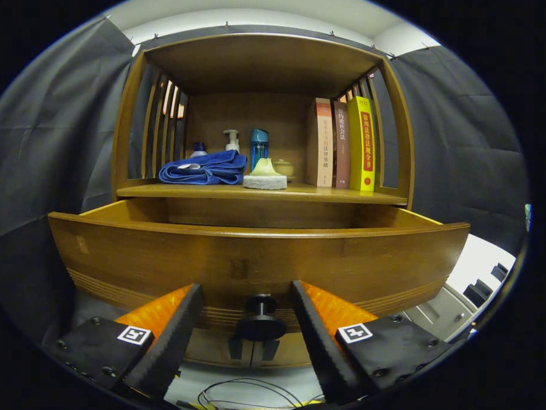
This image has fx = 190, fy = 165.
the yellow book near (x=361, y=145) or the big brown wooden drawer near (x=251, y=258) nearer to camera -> big brown wooden drawer
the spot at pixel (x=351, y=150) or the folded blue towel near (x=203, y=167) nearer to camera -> folded blue towel near (x=203, y=167)
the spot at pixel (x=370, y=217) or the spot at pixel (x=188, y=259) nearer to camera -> spot at pixel (x=188, y=259)
